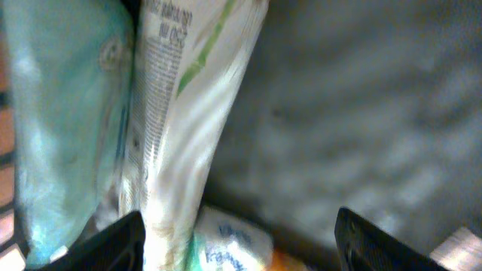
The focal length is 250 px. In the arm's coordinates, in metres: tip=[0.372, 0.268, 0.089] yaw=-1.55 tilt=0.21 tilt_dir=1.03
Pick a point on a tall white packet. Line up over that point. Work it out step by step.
Tall white packet: pixel (198, 33)
Going straight down, the gripper lands at: (260, 152)
Offset right in the image ≈ -0.024 m
Offset up in the image ≈ 0.071 m
Image right, in the arm's axes = (cos(yaw), sin(yaw)) = (cos(-1.55), sin(-1.55)) = (0.021, -1.000)
Image up, in the arm's axes = (-sin(yaw), cos(yaw)) = (1.000, 0.021)
Move = offset right * image right + offset up * image up = -0.024 * (0.021, -1.000) + 0.071 * (1.000, 0.021) = (0.070, 0.025) m
Target = tip + move = (0.372, 0.268) + (0.070, 0.025) = (0.442, 0.293) m
Distance to move = sqrt(0.070^2 + 0.025^2) = 0.074 m
Lined up already (within 0.02 m)? 0.074 >= 0.02, so no
